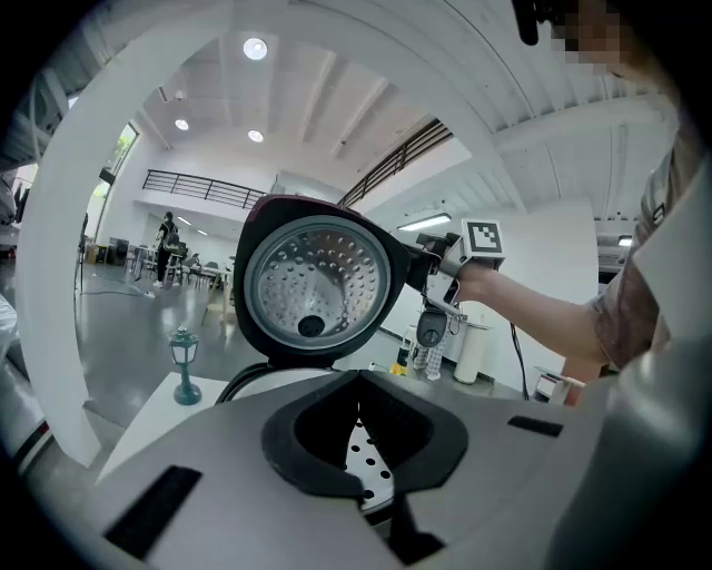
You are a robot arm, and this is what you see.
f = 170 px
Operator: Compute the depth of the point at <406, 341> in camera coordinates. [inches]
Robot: 124.3 in.
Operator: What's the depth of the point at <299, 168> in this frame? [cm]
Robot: 572.8 cm.
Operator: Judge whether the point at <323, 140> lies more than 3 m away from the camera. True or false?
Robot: True.
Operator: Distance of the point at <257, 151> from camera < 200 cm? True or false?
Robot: False.
